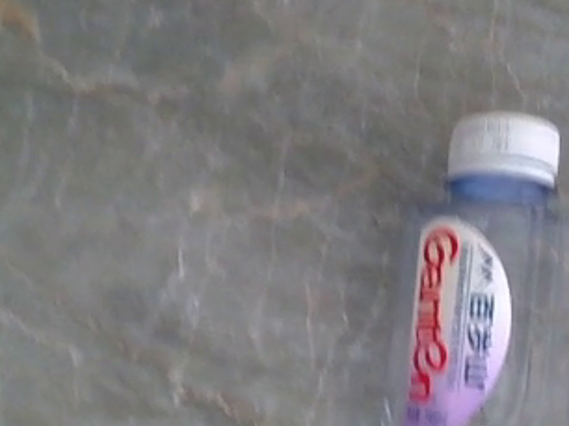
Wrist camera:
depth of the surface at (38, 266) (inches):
8.5
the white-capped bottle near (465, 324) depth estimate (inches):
7.4
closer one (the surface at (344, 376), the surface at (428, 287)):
surface at (428, 287)
